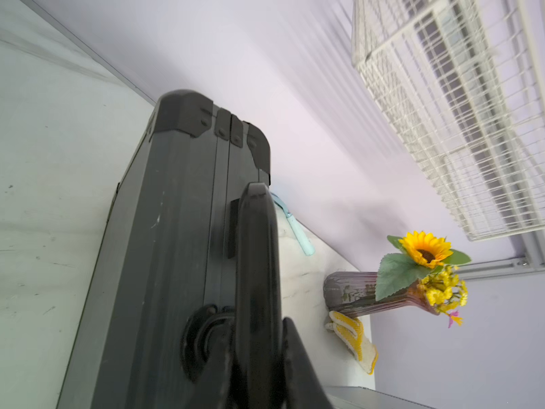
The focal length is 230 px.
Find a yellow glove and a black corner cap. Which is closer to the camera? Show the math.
Yellow glove: pixel (346, 327), depth: about 52.8 cm
Black corner cap: pixel (185, 107), depth: about 16.2 cm
Compare the depths: 16.2 < 52.8
Closer: black corner cap
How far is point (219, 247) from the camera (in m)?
0.136
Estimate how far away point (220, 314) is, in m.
0.112
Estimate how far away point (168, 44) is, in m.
0.365
